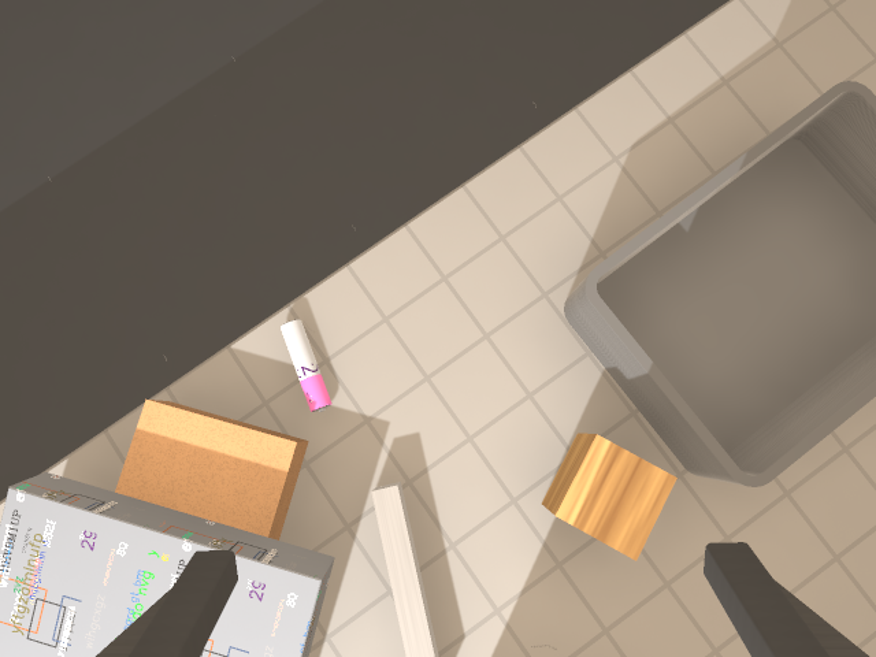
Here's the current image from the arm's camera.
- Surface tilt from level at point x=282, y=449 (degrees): 0 degrees
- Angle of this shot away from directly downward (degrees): 8 degrees
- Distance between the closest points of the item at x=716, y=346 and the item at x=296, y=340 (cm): 12 centimetres
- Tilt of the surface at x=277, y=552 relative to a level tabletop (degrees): 79 degrees
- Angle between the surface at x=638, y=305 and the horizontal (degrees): 0 degrees
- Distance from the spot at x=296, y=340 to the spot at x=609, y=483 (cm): 16 centimetres
